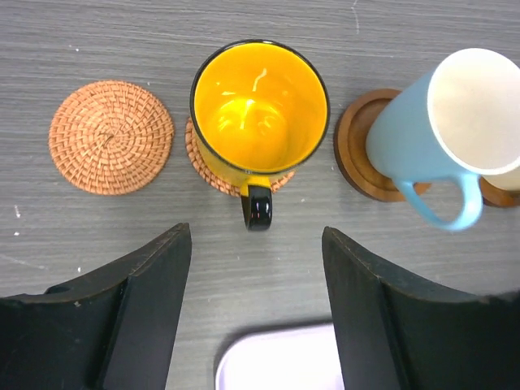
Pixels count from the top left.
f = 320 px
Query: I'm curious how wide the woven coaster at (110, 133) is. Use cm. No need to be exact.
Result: Approx. 10 cm.
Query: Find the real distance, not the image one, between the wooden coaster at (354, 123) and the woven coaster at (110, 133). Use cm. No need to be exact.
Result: Approx. 22 cm.
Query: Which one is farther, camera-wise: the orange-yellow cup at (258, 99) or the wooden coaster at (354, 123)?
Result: The wooden coaster.
